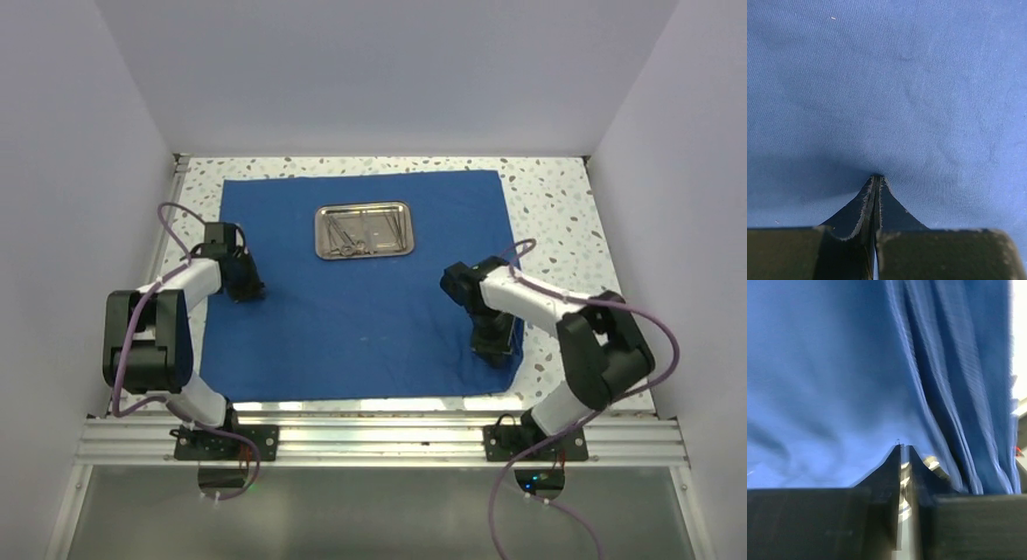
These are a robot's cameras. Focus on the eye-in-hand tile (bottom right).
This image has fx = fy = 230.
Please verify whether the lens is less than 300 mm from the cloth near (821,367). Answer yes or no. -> Yes
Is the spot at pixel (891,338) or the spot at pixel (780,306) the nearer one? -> The spot at pixel (780,306)
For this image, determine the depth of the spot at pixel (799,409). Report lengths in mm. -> Approx. 136 mm
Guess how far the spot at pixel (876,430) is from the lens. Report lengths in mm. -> Approx. 169 mm
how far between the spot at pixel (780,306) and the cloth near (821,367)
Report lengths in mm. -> Approx. 33 mm
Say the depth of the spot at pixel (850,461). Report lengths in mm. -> Approx. 183 mm
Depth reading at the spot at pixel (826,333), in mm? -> Approx. 113 mm
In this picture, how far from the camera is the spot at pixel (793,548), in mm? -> Approx. 30 mm
